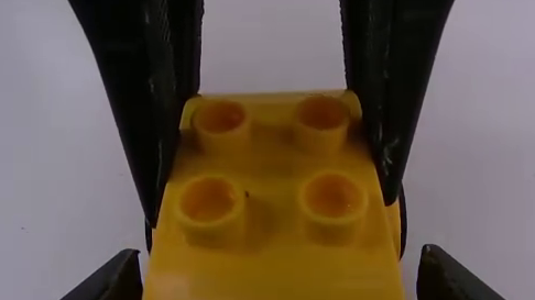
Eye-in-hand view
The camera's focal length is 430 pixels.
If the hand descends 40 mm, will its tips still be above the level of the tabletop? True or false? false
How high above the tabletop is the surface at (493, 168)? about 0 mm
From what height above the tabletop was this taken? about 107 mm
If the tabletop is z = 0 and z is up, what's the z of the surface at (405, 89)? about 63 mm
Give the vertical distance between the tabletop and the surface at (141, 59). about 70 mm
